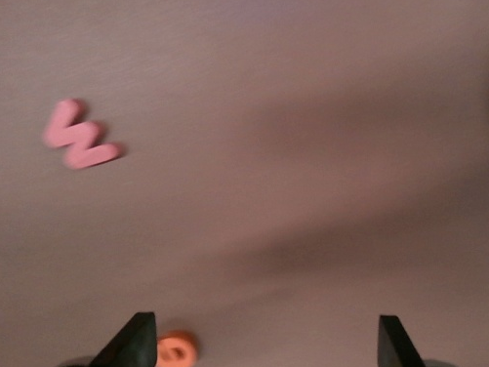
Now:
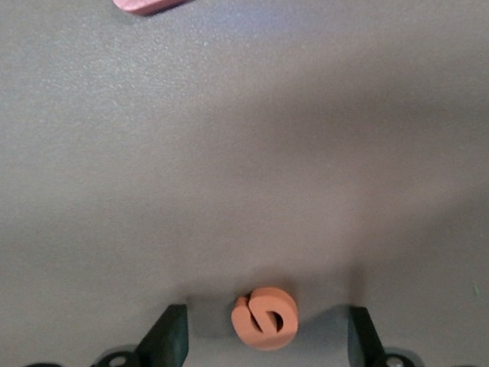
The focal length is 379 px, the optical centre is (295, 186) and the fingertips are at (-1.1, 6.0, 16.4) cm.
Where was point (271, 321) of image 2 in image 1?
[175, 355]
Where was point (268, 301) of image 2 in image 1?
[173, 340]
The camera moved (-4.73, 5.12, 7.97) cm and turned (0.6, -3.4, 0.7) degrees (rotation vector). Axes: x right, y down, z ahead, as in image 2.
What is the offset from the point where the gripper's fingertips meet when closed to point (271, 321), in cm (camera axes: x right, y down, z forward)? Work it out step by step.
Match in image 1: (175, 355)
Lens distortion: small
Corrected for the turn = (175, 355) rotated by (-0.6, 3.4, -0.7) degrees = (201, 358)
Disparity in x = 201 - 271 = -70 px
Pixels from centre = 201 - 295 = -94 px
Depth = (focal length * move right - pixels from centre * move ahead) / disparity = (379 * (-4.73) - (-94) * 7.97) / (-70) = (-1792.67 - (-749.18)) / (-70) = -1043.49 / (-70) = 14.9 cm
Right of the camera = (x - centre x) * depth / focal length = (271 - 295) * 14.9 / 379 = -0.9 cm
Down from the camera = (y - centre y) * depth / focal length = (321 - 186) * 14.9 / 379 = 5.3 cm
Offset = (right, down, depth) - fingertips = (-0.9, 5.3, 14.9) - (-1.1, 6.0, 16.4) = (0.2, -0.7, -1.5) cm
Between the fingers? yes
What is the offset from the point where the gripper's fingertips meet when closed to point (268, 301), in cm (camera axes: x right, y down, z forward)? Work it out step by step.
Match in image 1: (173, 340)
Lens distortion: small
Corrected for the turn = (173, 340) rotated by (-0.6, 3.4, -0.7) degrees = (199, 343)
Disparity in x = 199 - 268 = -69 px
Pixels from centre = 199 - 295 = -96 px
Depth = (focal length * move right - pixels from centre * move ahead) / disparity = (379 * (-4.73) - (-96) * 7.97) / (-69) = (-1792.67 - (-765.12)) / (-69) = -1027.55 / (-69) = 14.9 cm
Right of the camera = (x - centre x) * depth / focal length = (268 - 295) * 14.9 / 379 = -1.1 cm
Down from the camera = (y - centre y) * depth / focal length = (301 - 186) * 14.9 / 379 = 4.5 cm
Offset = (right, down, depth) - fingertips = (-1.1, 4.5, 14.9) - (-1.1, 6.0, 16.4) = (0.0, -1.5, -1.5) cm
Between the fingers? maybe
